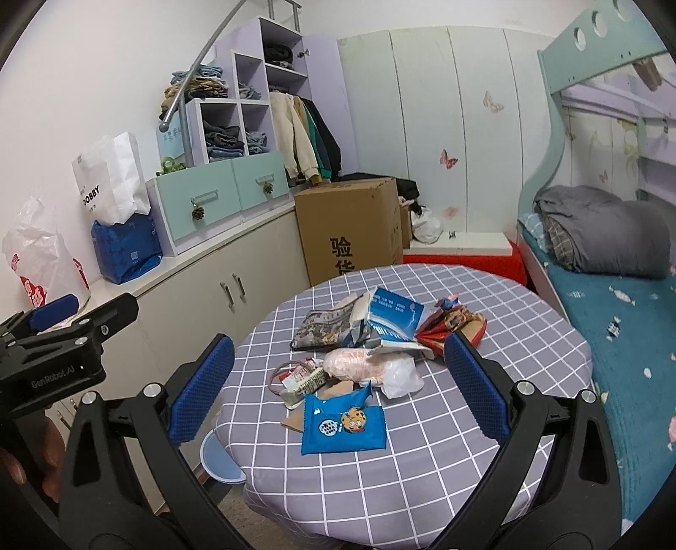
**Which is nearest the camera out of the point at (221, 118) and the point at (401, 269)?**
The point at (401, 269), I think.

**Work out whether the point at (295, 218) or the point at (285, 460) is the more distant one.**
The point at (295, 218), I'd say.

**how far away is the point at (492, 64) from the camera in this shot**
I'd say 108.6cm.

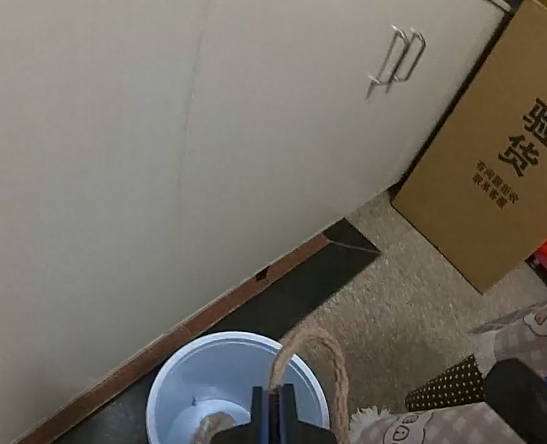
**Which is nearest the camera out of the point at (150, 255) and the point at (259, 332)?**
The point at (150, 255), I think.

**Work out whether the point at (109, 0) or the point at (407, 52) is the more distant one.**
The point at (407, 52), I'd say.

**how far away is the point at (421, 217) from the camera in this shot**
I'd say 119.7cm.

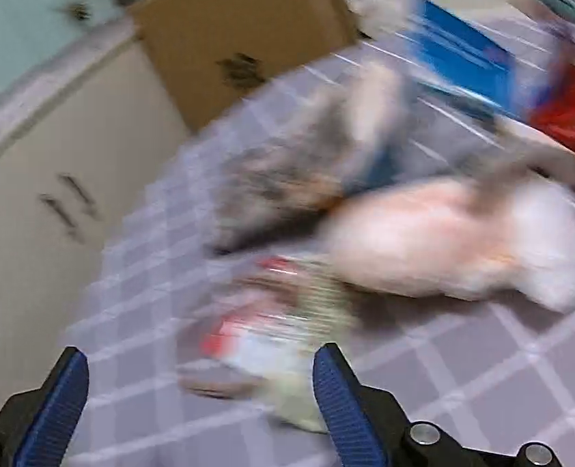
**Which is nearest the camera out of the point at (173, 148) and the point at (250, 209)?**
The point at (250, 209), I think.

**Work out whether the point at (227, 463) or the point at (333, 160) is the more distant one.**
The point at (333, 160), I'd say.

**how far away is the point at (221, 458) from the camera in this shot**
I'd say 14.9cm.

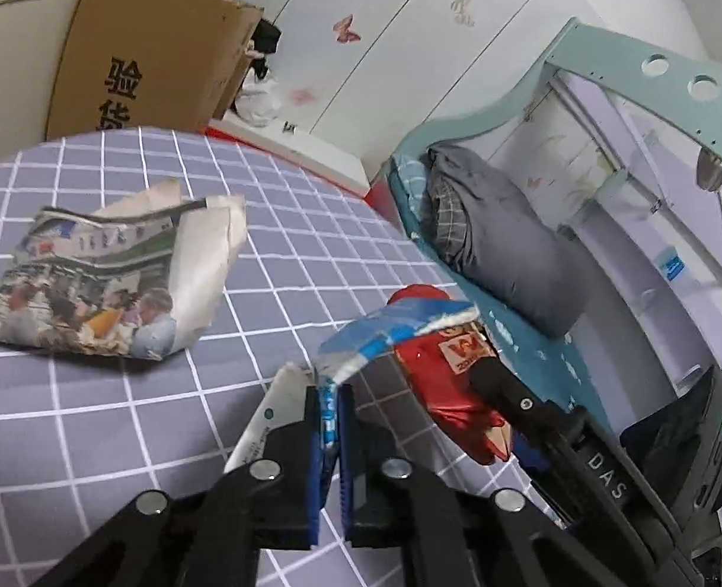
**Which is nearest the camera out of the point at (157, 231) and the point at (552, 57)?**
The point at (157, 231), I think.

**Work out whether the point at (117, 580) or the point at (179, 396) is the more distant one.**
The point at (179, 396), I'd say.

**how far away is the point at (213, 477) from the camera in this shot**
I'd say 14.6cm.

